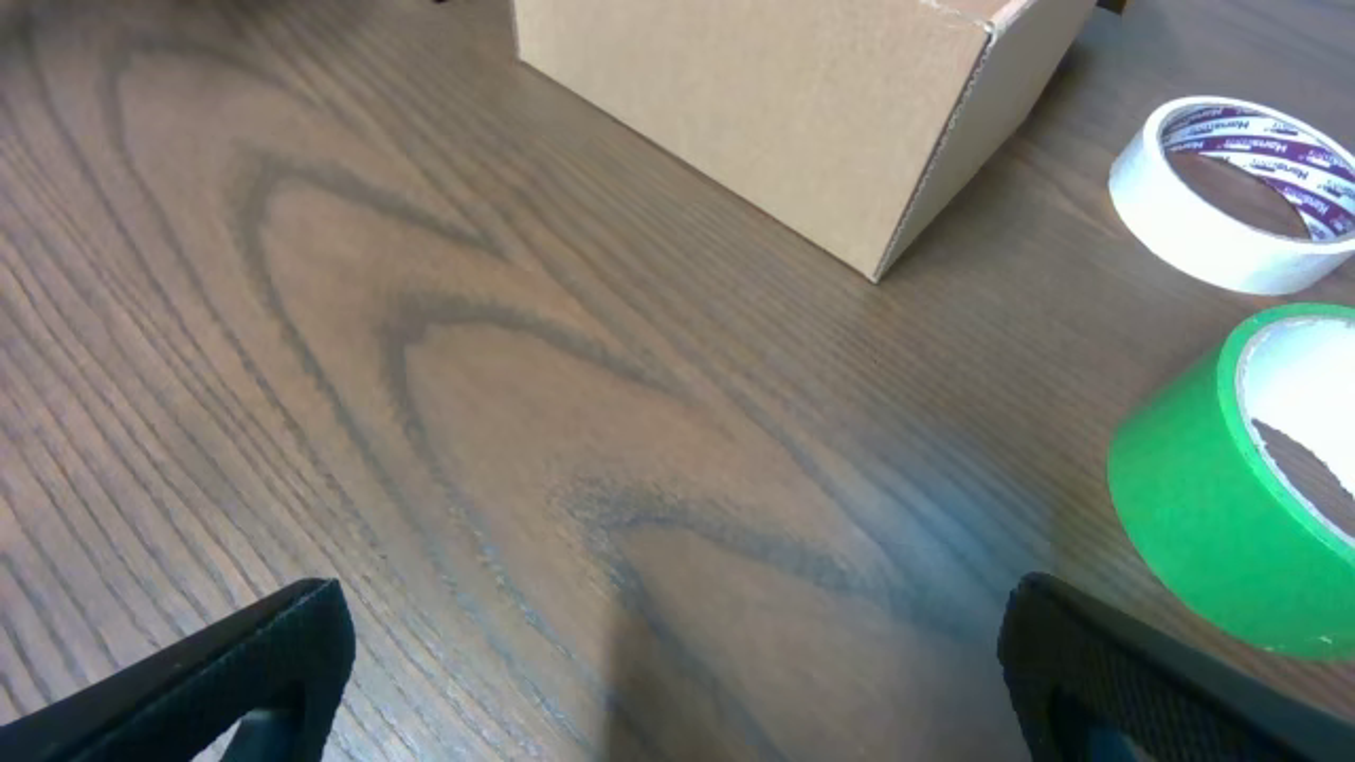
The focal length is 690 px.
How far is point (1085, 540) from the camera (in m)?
0.207
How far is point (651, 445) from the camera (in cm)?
21.4
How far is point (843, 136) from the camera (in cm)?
22.2
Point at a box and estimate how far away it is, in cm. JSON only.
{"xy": [839, 104], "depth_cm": 21.5}
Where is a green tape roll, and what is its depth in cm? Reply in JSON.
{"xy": [1250, 547], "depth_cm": 17.2}
